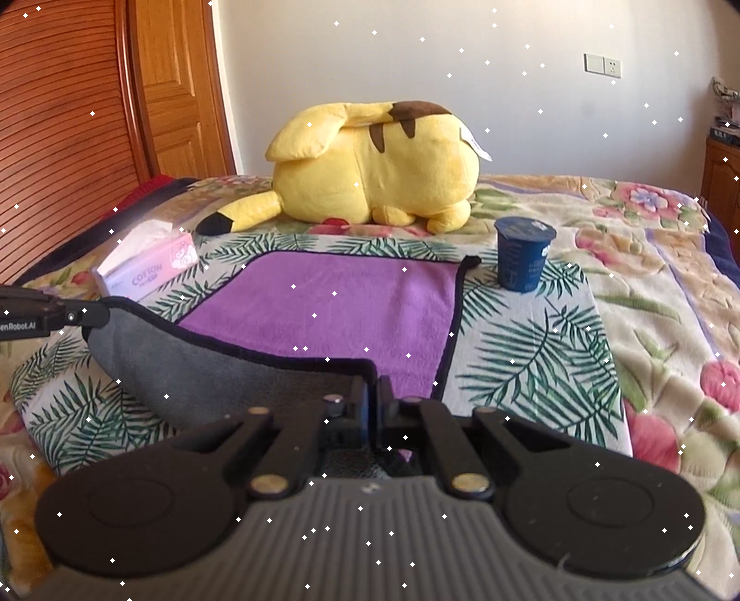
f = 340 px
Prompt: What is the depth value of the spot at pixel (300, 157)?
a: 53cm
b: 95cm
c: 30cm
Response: a: 53cm

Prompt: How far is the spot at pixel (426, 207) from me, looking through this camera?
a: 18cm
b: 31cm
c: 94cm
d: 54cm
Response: d: 54cm

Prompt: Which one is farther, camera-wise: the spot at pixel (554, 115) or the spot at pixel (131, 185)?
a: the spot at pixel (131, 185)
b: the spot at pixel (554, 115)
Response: b: the spot at pixel (554, 115)

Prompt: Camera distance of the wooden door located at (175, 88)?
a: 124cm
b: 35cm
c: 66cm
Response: a: 124cm

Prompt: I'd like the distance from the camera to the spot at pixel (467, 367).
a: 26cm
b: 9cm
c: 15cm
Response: a: 26cm

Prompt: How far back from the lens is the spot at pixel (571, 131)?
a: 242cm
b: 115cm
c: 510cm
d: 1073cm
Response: b: 115cm

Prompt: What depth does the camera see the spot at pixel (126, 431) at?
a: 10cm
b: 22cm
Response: b: 22cm

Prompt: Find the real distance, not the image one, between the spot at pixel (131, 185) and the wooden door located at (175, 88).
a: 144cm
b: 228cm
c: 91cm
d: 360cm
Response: c: 91cm

